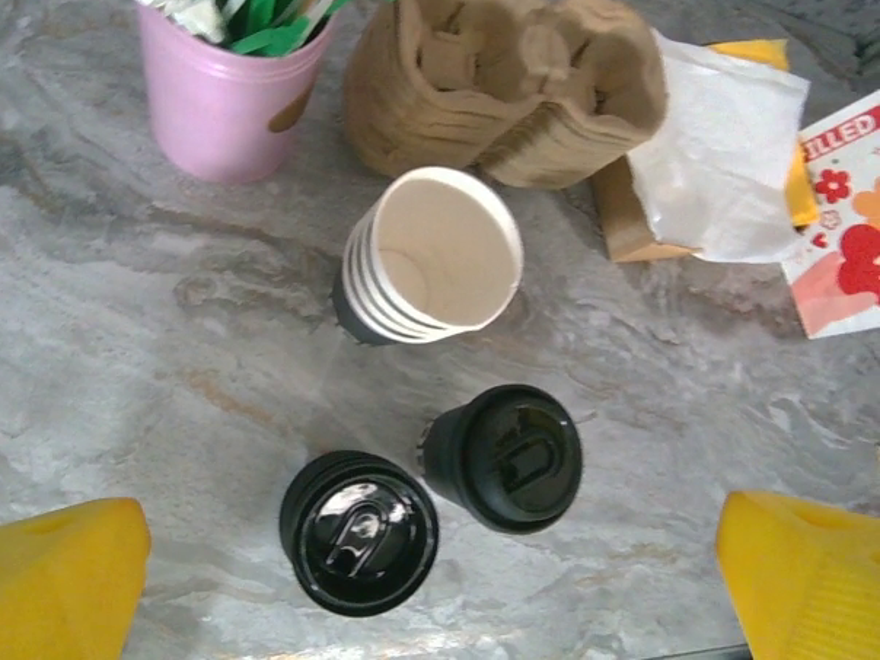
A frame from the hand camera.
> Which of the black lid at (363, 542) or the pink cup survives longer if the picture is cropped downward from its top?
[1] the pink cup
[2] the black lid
2
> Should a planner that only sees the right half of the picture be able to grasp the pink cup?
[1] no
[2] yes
1
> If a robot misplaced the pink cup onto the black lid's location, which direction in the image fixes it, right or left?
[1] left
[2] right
1
